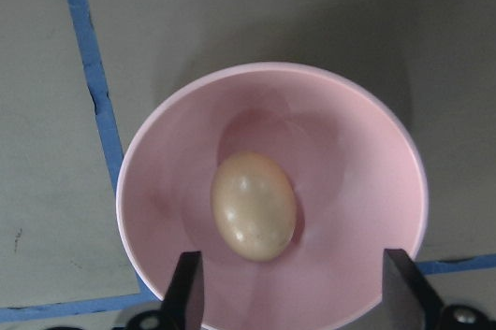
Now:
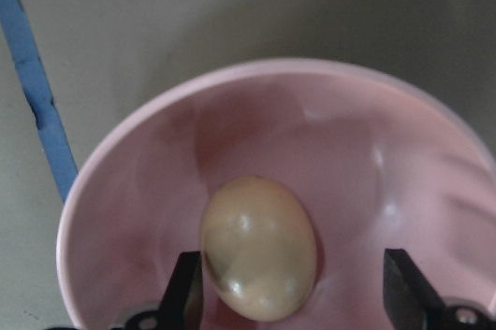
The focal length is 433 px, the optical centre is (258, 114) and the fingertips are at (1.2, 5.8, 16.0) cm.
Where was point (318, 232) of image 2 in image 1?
[299, 197]
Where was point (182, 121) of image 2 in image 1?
[203, 108]
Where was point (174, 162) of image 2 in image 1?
[196, 138]
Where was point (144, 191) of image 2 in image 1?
[173, 158]
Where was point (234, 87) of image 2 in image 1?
[240, 83]
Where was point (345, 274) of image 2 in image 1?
[320, 232]
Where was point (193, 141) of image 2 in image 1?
[210, 123]
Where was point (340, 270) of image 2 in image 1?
[316, 229]
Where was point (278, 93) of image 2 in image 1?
[271, 89]
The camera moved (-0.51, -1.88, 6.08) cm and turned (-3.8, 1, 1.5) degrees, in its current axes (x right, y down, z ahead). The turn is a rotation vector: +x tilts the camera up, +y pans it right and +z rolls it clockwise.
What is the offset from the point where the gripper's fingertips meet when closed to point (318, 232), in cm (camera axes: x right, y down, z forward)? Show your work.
In image 1: (299, 197)
Lens distortion: small
Without the rotation = (299, 197) rotated by (3.8, -1, -1.5) degrees = (293, 166)
Shift in y = 166 − 232 = -66 px
Pixels from centre = 166 − 114 = 52 px
Depth = (focal length × move down − pixels from centre × move ahead) ÷ shift = (433 × (-1.88) − 52 × 6.08) ÷ (-66) = (-814.04 − 316.16) ÷ (-66) = -1130.2 ÷ (-66) = 17.1 cm
Right of the camera = (x − centre x) × depth ÷ focal length = (318 − 258) × 17.1 ÷ 433 = 2.4 cm
Down from the camera = (y − centre y) × depth ÷ focal length = (232 − 114) × 17.1 ÷ 433 = 4.7 cm
From the fingertips = (right, down, depth) − fingertips = (2.4, 4.7, 17.1) − (1.2, 5.8, 16.0) = (1.2, -1.1, 1.1) cm
If I closed now, would that point be between the fingertips? maybe
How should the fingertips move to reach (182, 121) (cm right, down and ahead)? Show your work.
In image 1: (203, 108)
Lens distortion: small
Without the rotation = (203, 108) rotated by (3.8, -1, -1.5) degrees = (195, 81)
Shift in y = 81 − 121 = -40 px
Pixels from centre = 81 − 114 = -33 px
Depth = (focal length × move down − pixels from centre × move ahead) ÷ shift = (433 × (-1.88) − (-33) × 6.08) ÷ (-40) = (-814.04 − (-200.64)) ÷ (-40) = -613.4 ÷ (-40) = 15.3 cm
Right of the camera = (x − centre x) × depth ÷ focal length = (182 − 258) × 15.3 ÷ 433 = -2.7 cm
Down from the camera = (y − centre y) × depth ÷ focal length = (121 − 114) × 15.3 ÷ 433 = 0.2 cm
From the fingertips = (right, down, depth) − fingertips = (-2.7, 0.2, 15.3) − (1.2, 5.8, 16.0) = (-3.9, -5.6, -0.7) cm
If I closed now, would that point be between the fingertips? no
